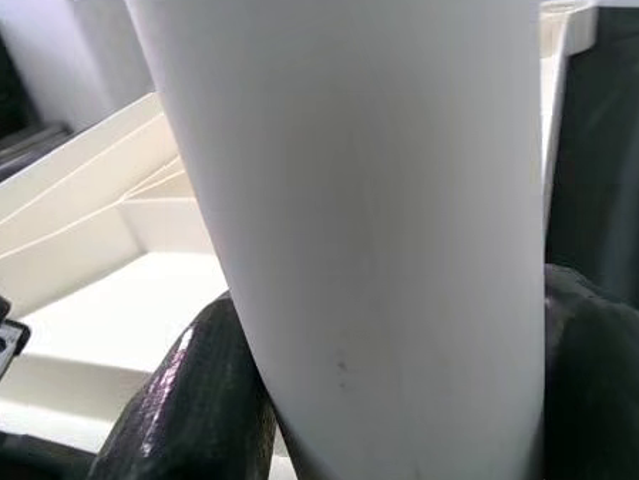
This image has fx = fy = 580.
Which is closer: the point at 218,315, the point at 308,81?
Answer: The point at 308,81.
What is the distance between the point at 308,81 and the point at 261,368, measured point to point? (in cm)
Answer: 3.3 centimetres.
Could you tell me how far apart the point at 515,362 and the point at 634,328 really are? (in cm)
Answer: 1.7 centimetres.
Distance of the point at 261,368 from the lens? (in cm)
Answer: 6.5 centimetres.
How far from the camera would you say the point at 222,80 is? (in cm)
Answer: 5.1 centimetres.
